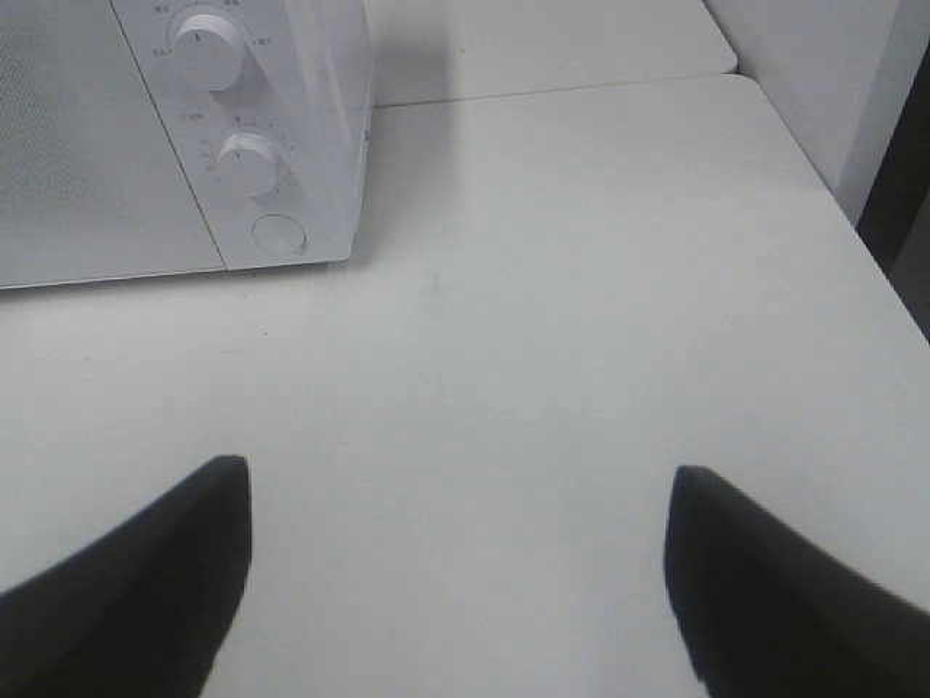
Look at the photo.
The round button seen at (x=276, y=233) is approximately 34 millimetres in width.
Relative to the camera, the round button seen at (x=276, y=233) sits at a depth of 500 millimetres.
